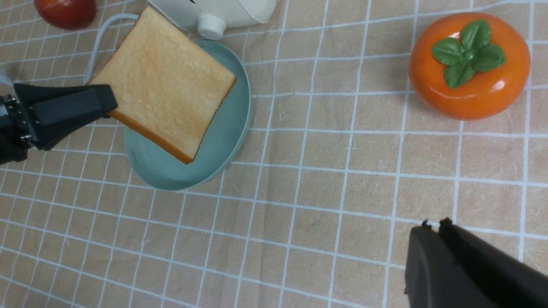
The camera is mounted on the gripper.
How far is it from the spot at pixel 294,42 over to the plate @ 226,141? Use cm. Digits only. 13.4
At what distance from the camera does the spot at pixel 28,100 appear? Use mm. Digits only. 308
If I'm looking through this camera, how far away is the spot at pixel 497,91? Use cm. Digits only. 28.3
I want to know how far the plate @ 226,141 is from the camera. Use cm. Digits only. 44.1
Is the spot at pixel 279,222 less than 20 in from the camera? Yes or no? Yes
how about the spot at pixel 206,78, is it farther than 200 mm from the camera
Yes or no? Yes
